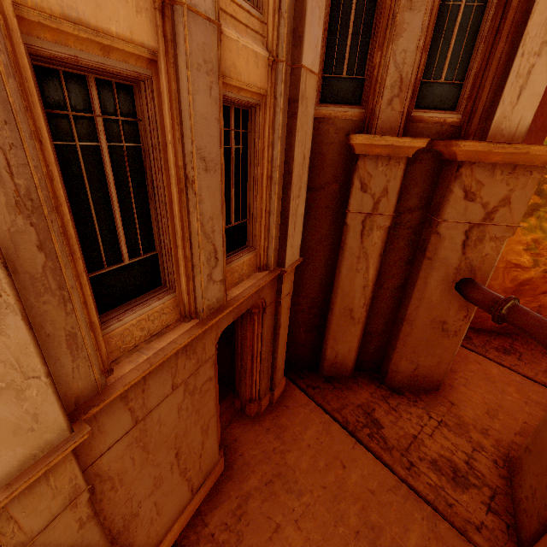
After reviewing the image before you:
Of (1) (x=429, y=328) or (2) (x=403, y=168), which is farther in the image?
(1) (x=429, y=328)

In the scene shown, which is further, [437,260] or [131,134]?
[437,260]

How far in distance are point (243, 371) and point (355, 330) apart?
12.2 feet

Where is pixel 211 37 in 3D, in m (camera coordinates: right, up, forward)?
(-0.72, 2.76, 3.19)

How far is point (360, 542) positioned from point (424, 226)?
24.4 ft

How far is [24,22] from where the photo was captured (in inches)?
78.7

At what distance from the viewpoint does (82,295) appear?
281cm

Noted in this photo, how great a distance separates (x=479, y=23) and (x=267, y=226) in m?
6.24

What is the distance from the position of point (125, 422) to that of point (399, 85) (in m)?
8.07

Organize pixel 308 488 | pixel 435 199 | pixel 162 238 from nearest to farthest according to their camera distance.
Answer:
pixel 162 238, pixel 308 488, pixel 435 199

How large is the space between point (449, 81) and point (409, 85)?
109 centimetres

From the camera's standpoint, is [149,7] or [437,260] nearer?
[149,7]

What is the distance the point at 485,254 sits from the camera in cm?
708

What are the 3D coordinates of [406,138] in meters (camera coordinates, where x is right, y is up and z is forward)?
(2.92, 2.98, 6.02)

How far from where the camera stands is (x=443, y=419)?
8.30 meters

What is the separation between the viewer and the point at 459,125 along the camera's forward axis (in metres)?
6.46

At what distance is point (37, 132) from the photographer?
7.09 feet

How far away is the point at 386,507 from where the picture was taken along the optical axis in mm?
6188

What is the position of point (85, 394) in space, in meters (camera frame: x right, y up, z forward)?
(-2.03, -1.31, 2.96)

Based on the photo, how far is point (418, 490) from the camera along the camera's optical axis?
6496mm

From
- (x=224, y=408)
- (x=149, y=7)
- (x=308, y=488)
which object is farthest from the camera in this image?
(x=224, y=408)

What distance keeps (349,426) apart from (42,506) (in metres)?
7.16

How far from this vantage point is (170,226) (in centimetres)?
370
